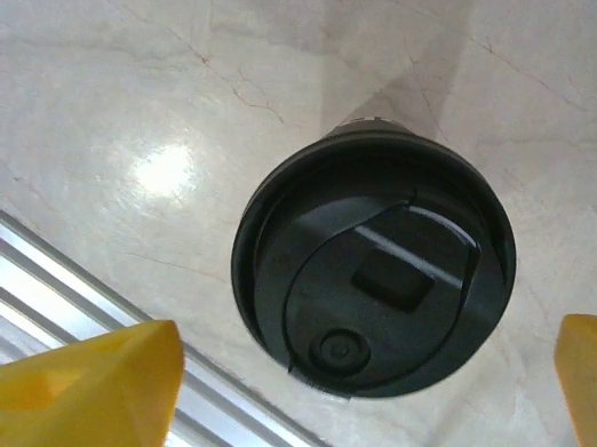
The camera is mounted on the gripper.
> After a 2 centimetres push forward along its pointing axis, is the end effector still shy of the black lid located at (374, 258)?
yes
